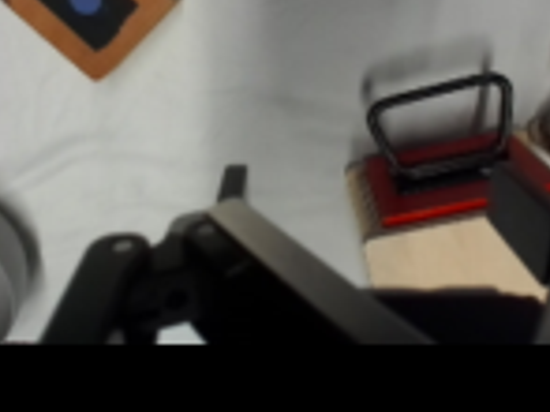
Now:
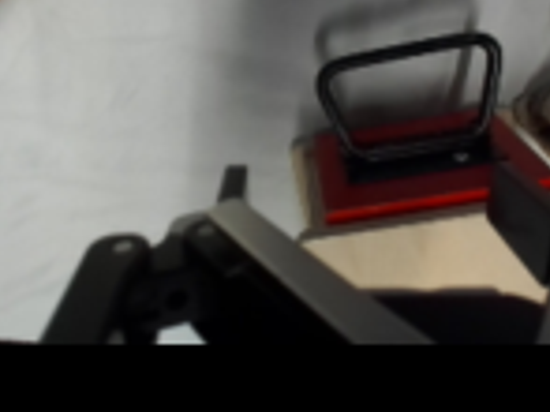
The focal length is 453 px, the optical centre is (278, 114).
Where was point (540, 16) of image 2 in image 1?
[543, 55]
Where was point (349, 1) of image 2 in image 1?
[387, 53]
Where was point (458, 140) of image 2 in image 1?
[482, 157]
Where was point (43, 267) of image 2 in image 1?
hidden
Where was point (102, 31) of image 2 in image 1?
[195, 87]
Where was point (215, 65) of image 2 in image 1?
[282, 108]
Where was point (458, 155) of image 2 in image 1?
[483, 169]
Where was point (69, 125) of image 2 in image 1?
[167, 161]
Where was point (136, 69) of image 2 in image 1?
[221, 114]
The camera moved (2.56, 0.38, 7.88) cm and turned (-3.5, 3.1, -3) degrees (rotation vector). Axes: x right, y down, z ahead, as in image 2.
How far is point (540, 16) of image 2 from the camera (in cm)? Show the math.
Match in image 1: (543, 55)
Lens distortion: small
Without the rotation = (543, 55) rotated by (3.5, -3.1, 3) degrees = (517, 42)
Parallax in y = 42 - 16 = 26 px
Pixels from centre = 42 - 114 = -72 px
Depth = (focal length × move down - pixels from centre × move ahead) / parallax = (453 × 0.38 - (-72) × 7.88) / 26 = (172.14 - (-567.36)) / 26 = 739.5 / 26 = 28.4 cm
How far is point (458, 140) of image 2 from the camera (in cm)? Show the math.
Match in image 1: (482, 157)
Lens distortion: small
Without the rotation = (482, 157) rotated by (3.5, -3.1, 3) degrees = (451, 138)
Parallax in x = 451 - 458 = -7 px, too small to triangulate
Depth by eye ≈ 26.6 cm
